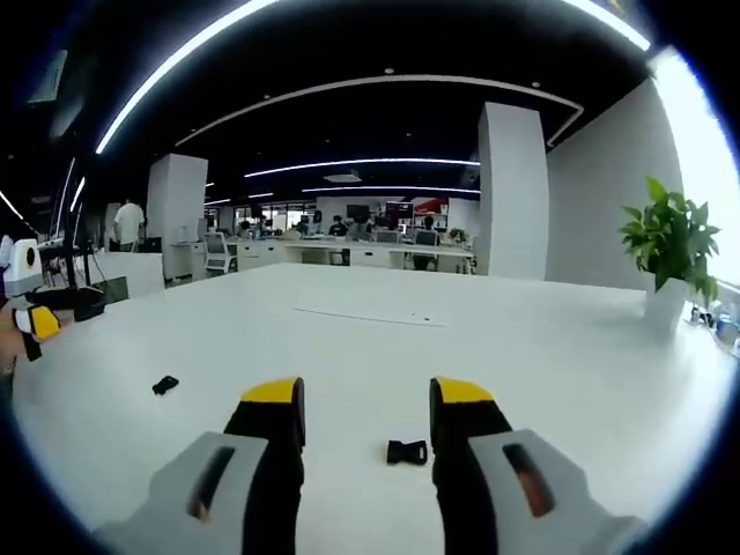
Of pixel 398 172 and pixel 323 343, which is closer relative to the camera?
pixel 323 343

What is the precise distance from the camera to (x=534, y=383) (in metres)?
0.222

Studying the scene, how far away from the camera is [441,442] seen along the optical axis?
75 mm

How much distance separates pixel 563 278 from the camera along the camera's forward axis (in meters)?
2.281

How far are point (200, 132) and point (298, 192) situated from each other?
245.5 cm

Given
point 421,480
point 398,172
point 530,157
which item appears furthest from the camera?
point 398,172

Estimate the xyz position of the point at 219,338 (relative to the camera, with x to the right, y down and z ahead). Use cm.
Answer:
(-22.9, 9.5, 31.4)

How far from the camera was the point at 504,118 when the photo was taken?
211.9cm

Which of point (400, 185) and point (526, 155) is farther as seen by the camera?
point (400, 185)

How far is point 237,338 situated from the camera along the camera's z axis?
326 mm

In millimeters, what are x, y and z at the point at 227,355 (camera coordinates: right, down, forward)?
(-186, 105, 270)

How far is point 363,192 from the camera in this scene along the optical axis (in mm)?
4676

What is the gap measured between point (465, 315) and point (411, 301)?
14.8cm

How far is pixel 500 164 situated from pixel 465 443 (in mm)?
2960

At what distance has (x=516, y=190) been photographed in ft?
7.514

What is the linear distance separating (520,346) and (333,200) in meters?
4.836

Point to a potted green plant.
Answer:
(672, 244)

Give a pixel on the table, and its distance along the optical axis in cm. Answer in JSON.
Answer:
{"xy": [487, 346], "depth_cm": 33.5}

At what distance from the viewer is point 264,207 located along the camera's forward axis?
494.3 centimetres
